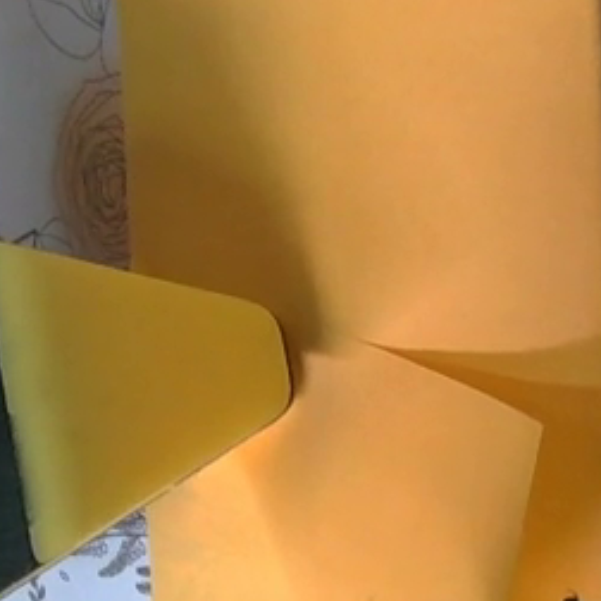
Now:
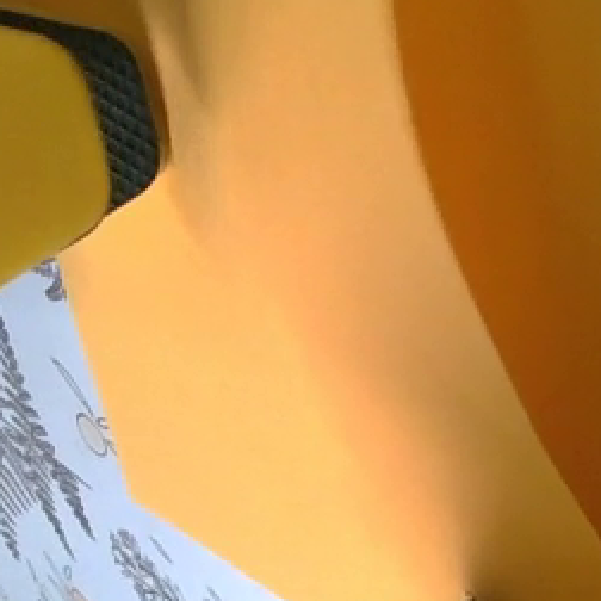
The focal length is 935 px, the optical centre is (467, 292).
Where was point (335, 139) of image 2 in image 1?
[470, 493]
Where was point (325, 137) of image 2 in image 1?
[463, 491]
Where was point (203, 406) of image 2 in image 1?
out of view
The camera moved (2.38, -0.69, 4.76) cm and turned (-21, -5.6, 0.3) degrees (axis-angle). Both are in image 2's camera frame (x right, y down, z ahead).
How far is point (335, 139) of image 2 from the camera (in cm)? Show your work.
Same point in image 1: (470, 493)
Lens distortion: small
With the camera's turn undone = (470, 493) rotated by (21, 5.6, -0.3) degrees = (562, 146)
Parallax in x = 562 − 335 = 227 px
Pixels from centre = 562 − 467 = 95 px
Depth = (focal length × move right − pixels from centre × move ahead) / parallax = (935 × 2.38 − 95 × 4.76) / 227 = (2225.3 − 452.2) / 227 = 1773.1 / 227 = 7.8 cm
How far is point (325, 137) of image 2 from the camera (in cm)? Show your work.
Same point in image 1: (463, 491)
Lens distortion: small
With the camera's turn undone = (463, 491) rotated by (21, 5.6, -0.3) degrees = (555, 144)
Parallax in x = 555 − 325 = 230 px
Pixels from centre = 555 − 467 = 88 px
Depth = (focal length × move right − pixels from centre × move ahead) / parallax = (935 × 2.38 − 88 × 4.76) / 230 = (2225.3 − 418.88) / 230 = 1806.42 / 230 = 7.9 cm
